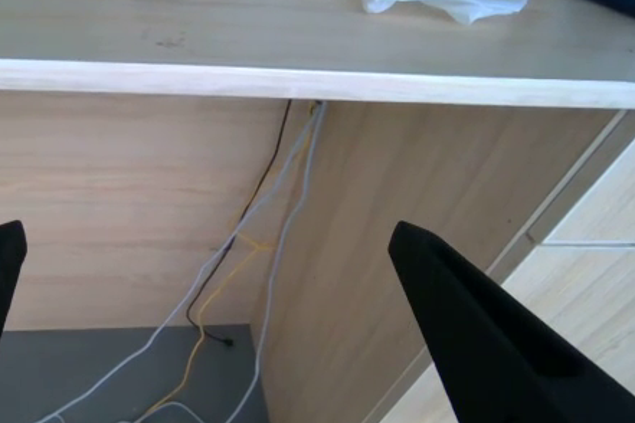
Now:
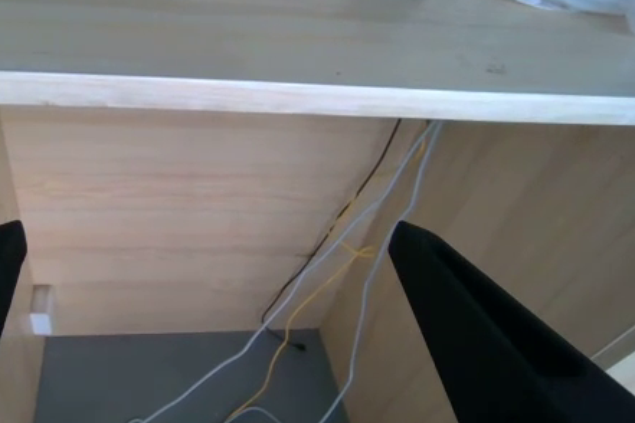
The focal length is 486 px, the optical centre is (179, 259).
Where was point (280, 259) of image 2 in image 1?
[194, 253]
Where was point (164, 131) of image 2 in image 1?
[48, 122]
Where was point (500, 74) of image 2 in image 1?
[131, 39]
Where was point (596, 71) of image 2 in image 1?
[247, 38]
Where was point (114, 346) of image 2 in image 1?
[40, 339]
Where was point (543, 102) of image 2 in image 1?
[142, 65]
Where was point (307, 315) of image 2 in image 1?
[235, 311]
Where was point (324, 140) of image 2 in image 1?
[214, 131]
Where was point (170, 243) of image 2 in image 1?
[78, 236]
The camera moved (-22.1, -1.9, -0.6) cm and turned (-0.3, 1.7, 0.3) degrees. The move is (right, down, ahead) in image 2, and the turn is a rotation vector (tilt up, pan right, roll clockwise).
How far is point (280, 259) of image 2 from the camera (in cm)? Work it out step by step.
Same point in image 1: (194, 253)
Lens distortion: small
With the camera's turn undone = (194, 253) rotated by (0.3, -1.7, -0.3) degrees = (180, 250)
Shift in x = 180 - 280 = -100 px
Pixels from centre = 180 - 179 = 1 px
Depth = (focal length * move right - pixels from centre * move ahead) / shift = (486 * (-22.1) - 1 * (-0.6)) / (-100) = (-10740.6 - (-0.6)) / (-100) = -10740 / (-100) = 107.4 cm
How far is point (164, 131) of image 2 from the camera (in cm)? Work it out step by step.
Same point in image 1: (48, 122)
Lens distortion: small
With the camera's turn undone = (48, 122) rotated by (0.3, -1.7, -0.3) degrees = (31, 119)
Shift in x = 31 - 164 = -133 px
Pixels from centre = 31 - 179 = -148 px
Depth = (focal length * move right - pixels from centre * move ahead) / shift = (486 * (-22.1) - (-148) * (-0.6)) / (-133) = (-10740.6 - 88.8) / (-133) = -10829.4 / (-133) = 81.4 cm
